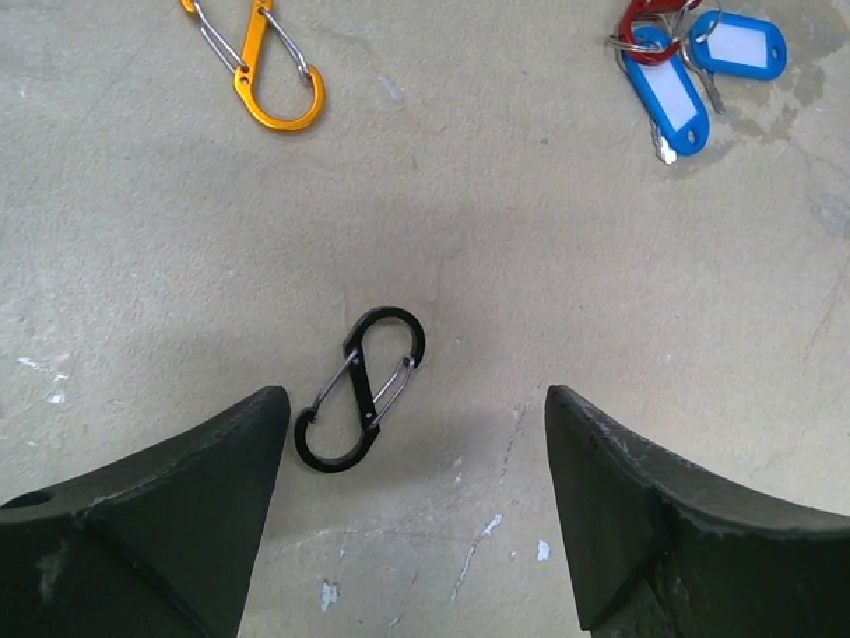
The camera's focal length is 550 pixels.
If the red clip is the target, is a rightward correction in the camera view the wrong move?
no

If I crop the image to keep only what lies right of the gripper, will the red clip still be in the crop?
yes

